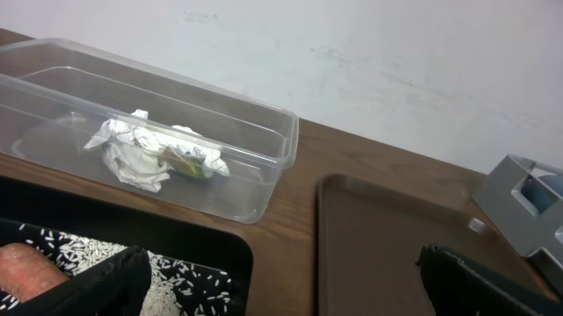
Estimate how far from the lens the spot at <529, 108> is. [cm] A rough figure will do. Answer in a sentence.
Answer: The spot at <529, 108> appears at a camera distance of 59 cm.
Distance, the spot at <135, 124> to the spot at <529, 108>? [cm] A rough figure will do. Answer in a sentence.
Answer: The actual distance between the spot at <135, 124> and the spot at <529, 108> is close to 73 cm.
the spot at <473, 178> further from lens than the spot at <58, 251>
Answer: Yes.
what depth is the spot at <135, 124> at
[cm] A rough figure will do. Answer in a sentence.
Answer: The camera is separated from the spot at <135, 124> by 25 cm.
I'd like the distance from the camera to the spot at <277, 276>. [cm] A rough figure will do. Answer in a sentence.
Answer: The camera sees the spot at <277, 276> at a depth of 28 cm.
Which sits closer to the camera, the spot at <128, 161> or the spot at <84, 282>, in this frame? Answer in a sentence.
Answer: Comparing how far the spot at <128, 161> and the spot at <84, 282> are from the camera, the nearer is the spot at <84, 282>.
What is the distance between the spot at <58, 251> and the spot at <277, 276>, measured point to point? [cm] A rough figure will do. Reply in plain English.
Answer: Straight-line distance, the spot at <58, 251> to the spot at <277, 276>: 19 cm.
